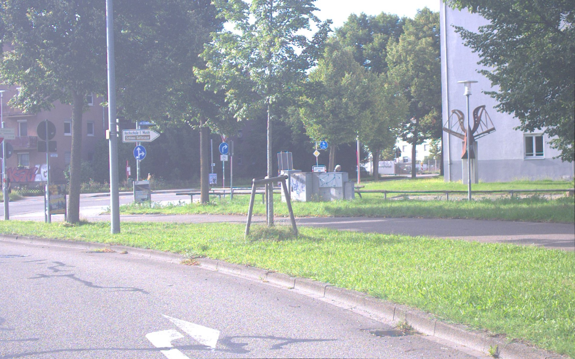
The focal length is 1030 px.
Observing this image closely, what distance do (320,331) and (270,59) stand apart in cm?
1046

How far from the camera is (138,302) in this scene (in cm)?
1181

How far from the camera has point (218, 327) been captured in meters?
9.94

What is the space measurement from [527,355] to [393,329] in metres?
2.21

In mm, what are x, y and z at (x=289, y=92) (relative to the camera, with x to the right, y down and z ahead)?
(74, -1542, 19111)

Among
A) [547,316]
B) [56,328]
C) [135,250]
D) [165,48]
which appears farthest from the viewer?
[165,48]

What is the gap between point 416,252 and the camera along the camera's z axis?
1648 cm

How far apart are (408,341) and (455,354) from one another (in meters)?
0.83

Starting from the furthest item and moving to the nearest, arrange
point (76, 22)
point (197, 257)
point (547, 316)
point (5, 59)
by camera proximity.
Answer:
1. point (5, 59)
2. point (76, 22)
3. point (197, 257)
4. point (547, 316)

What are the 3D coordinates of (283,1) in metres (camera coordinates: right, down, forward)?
(-0.03, -3.22, 19.01)

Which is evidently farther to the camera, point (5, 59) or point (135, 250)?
point (5, 59)

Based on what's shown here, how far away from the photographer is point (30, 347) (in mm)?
8854

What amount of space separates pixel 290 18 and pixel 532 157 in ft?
140

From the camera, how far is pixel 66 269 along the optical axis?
15733mm

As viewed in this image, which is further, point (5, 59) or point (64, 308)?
point (5, 59)

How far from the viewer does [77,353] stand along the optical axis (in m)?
8.49

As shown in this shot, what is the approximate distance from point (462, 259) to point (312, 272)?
9.21ft

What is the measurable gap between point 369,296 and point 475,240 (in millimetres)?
8200

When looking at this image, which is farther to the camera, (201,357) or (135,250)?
(135,250)

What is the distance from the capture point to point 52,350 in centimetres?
875

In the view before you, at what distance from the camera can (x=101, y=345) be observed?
892 cm

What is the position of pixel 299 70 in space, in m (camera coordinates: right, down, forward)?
(0.25, -1.93, 18.97)

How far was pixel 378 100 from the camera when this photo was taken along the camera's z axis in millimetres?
76744
